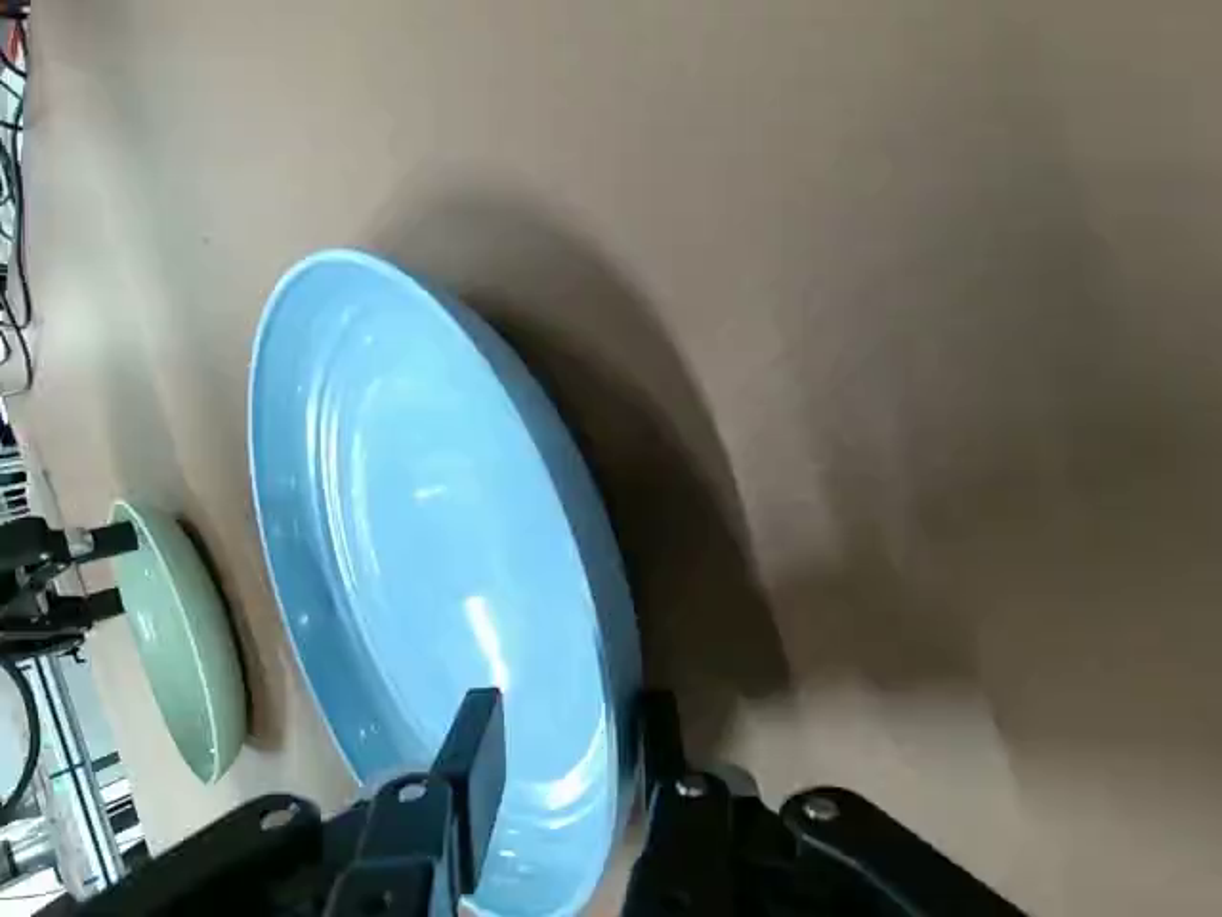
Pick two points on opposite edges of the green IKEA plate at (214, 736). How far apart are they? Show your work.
Physical span ≈ 15.7 cm
Opposite edges: (140, 509), (228, 766)
Span in the image = √((228 - 140)² + (766 - 509)²) = 272 px
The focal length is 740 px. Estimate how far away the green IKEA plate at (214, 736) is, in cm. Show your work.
Depth = focal length · physical span / span in the image = 740 · 15.7 / 272 = 42.7 cm
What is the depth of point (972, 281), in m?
0.107
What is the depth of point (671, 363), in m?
0.151
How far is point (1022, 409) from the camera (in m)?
0.106
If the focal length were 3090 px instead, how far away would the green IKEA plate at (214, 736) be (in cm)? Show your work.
Depth = focal length · physical span / span in the image = 3090 · 15.7 / 272 = 178.4 cm
